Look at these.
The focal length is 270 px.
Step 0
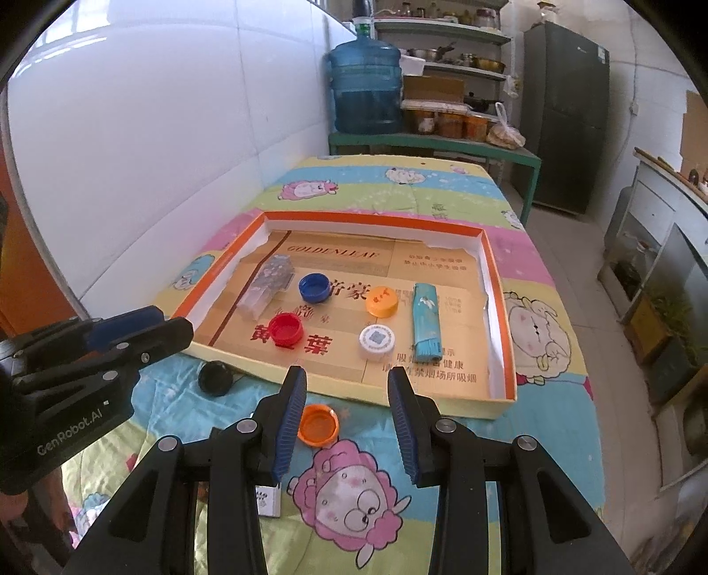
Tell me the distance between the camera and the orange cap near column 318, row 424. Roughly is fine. That's 18 cm.
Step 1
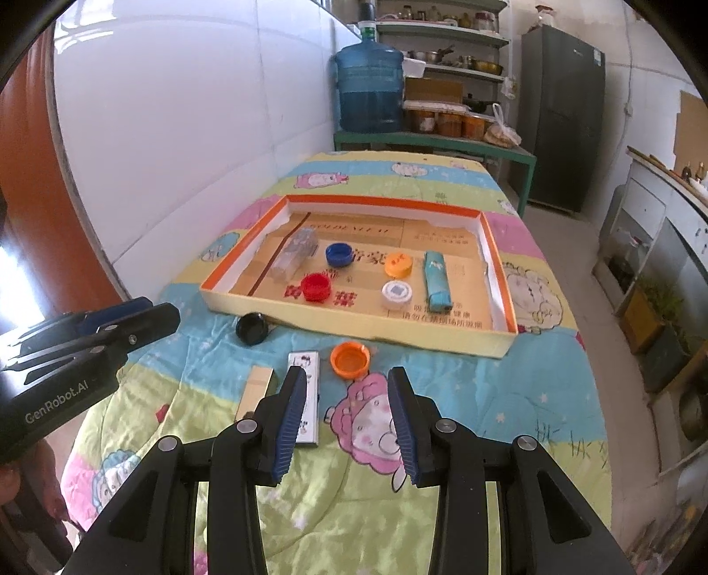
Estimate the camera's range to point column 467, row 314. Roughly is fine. 25 cm from the camera.
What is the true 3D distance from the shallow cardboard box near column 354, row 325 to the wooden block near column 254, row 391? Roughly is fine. approx 10 cm
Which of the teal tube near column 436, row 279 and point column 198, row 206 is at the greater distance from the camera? Point column 198, row 206 sits farther back.
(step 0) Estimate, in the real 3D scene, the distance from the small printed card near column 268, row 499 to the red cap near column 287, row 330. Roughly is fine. It's about 15 cm.
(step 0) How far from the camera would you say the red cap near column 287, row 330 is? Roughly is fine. About 24 cm.
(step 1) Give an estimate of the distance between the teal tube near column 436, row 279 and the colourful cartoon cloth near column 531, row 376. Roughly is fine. I get 13 cm.
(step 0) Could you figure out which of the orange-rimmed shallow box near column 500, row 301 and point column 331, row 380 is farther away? The orange-rimmed shallow box near column 500, row 301 is the more distant one.
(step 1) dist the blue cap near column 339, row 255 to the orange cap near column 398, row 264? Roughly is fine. Best guess: 7 cm.
